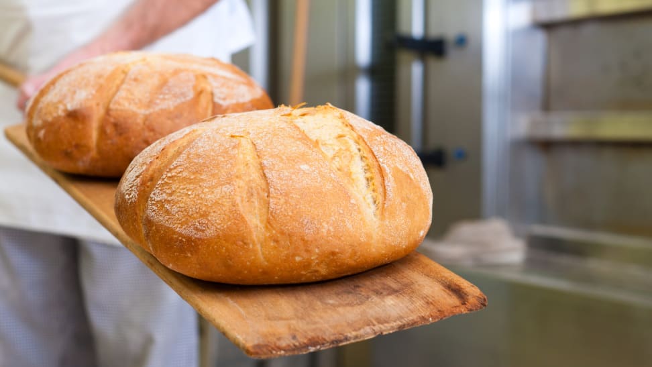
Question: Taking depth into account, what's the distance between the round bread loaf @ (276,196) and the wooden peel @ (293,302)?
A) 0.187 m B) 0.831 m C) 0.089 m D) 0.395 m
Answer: C

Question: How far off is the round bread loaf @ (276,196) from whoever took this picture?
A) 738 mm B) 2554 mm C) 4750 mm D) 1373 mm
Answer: A

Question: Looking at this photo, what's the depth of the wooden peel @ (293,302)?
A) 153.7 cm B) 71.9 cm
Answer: B

